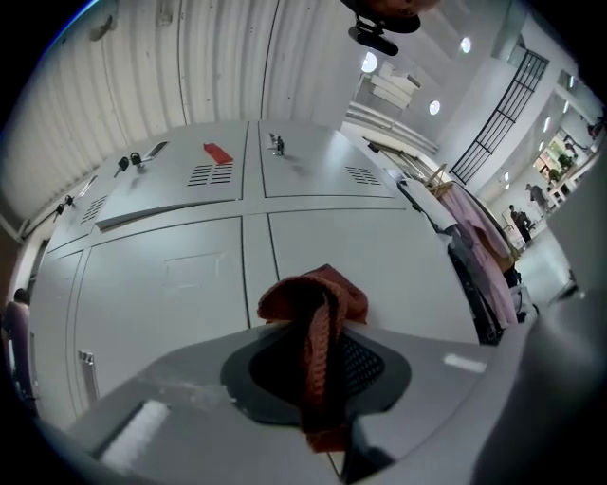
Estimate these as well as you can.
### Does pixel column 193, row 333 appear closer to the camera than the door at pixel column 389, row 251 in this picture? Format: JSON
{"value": true}

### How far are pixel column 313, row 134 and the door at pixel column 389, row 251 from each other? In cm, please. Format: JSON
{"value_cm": 41.5}

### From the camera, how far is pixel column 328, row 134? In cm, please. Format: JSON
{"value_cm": 41.0}

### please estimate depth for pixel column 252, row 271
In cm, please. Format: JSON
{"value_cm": 13.0}

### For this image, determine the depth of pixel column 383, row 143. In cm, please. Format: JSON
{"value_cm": 333.5}

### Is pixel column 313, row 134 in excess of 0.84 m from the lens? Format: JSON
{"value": false}

